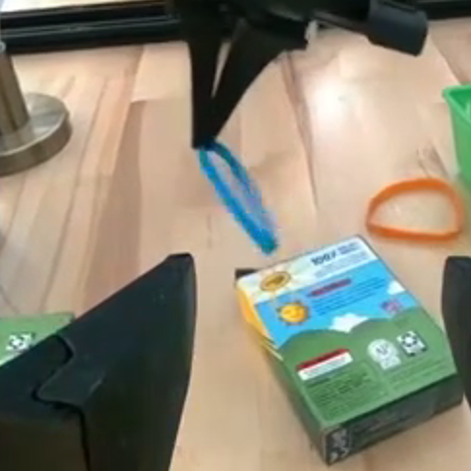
| grip width for the green-white box at (349, 334) | 75 millimeters |
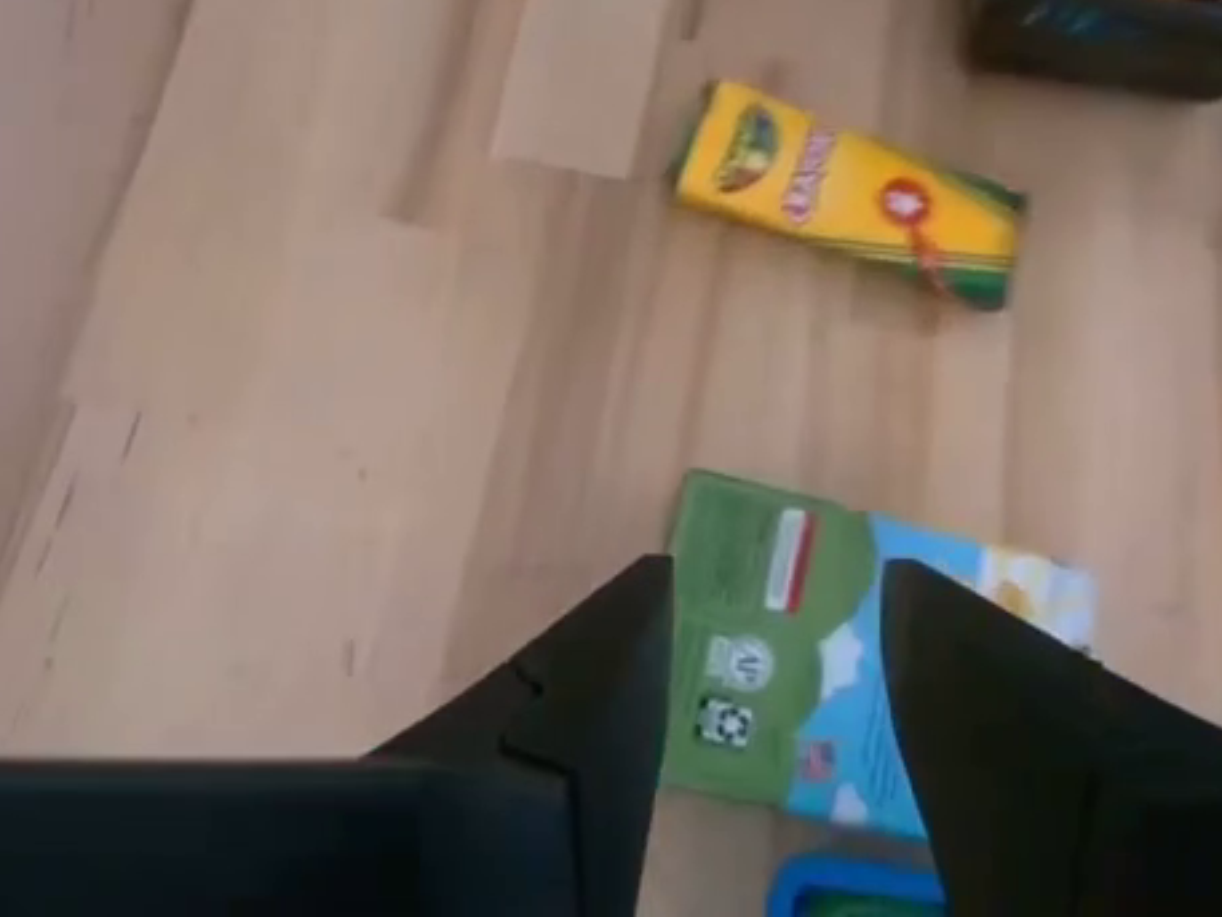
| grip width for the yellow tube at (851, 193) | 35 millimeters |
